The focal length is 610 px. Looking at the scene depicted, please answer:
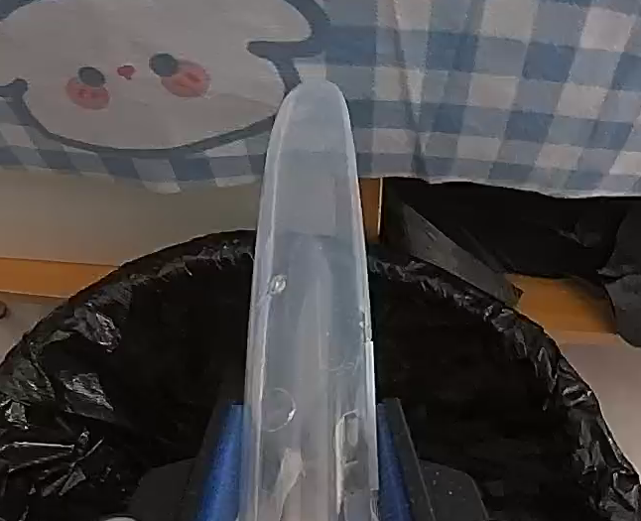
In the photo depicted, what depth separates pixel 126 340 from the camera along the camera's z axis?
0.26 meters

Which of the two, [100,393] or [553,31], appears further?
[100,393]

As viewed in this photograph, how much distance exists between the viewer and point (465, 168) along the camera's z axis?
0.720 feet

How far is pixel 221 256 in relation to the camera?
0.26 metres

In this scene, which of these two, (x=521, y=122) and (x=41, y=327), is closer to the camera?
(x=521, y=122)

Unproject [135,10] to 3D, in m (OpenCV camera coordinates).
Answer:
(-0.054, -0.074, 0.164)

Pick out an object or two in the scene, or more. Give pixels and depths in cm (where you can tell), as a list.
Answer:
- clear plastic case (309, 376)
- bin (41, 417): 24.4 cm

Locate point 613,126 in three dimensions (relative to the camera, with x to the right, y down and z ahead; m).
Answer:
(0.099, -0.045, 0.187)

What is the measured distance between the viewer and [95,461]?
0.28m

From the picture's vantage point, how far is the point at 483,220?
0.34 m

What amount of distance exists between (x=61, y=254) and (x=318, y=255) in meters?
0.27

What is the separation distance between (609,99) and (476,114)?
0.147ft

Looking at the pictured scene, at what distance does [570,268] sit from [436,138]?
0.17m

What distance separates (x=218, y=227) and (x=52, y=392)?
0.12 meters

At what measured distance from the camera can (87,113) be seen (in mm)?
203

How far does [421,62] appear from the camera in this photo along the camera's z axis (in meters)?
0.17

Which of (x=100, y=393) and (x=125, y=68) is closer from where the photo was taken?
(x=125, y=68)

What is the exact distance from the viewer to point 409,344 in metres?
0.28
